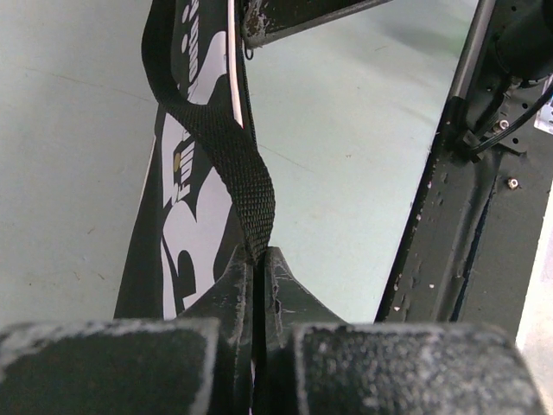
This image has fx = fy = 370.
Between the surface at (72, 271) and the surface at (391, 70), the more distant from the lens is the surface at (391, 70).
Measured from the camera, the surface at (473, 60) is 37.5 centimeters away.
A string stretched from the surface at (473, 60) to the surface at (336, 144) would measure 17.4 centimeters.
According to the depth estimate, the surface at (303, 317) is 7.8 centimeters from the camera.
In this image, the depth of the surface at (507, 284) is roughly 33.7 centimeters.
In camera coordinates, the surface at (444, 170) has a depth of 35.0 centimeters.
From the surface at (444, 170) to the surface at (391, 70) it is 10.9 centimeters.
